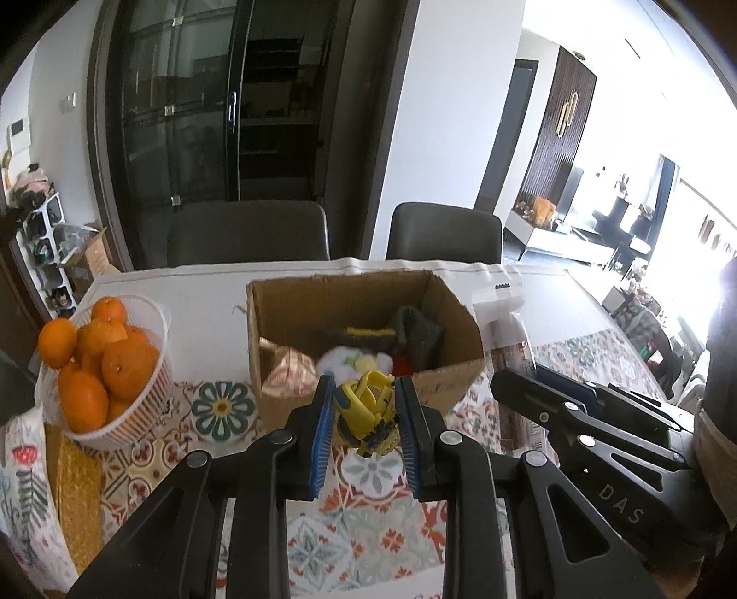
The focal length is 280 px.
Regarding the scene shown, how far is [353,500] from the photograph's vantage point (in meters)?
0.275

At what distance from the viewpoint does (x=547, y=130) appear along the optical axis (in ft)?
6.110

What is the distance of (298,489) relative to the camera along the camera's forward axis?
0.218ft

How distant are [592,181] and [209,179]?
3.712m

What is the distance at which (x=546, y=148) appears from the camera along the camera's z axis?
6.564 feet

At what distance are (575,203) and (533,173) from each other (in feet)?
2.655

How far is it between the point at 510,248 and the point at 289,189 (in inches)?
92.69

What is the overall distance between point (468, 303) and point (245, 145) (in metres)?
3.003

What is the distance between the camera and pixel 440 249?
0.717 meters

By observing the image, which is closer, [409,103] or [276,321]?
[276,321]

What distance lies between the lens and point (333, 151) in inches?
53.49

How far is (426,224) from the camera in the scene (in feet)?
2.271

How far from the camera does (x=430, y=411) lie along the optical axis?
0.096 m

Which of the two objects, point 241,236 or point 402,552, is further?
point 241,236

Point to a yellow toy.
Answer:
(369, 406)

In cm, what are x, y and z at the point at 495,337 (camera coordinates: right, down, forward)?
(7.1, 1.3, 14.3)

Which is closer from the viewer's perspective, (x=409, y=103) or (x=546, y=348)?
(x=546, y=348)

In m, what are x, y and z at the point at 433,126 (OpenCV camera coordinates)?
(0.333, -0.917, 1.144)

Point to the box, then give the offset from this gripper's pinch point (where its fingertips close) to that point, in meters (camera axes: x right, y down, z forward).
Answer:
[454,380], offset (0.090, 0.033, 0.141)
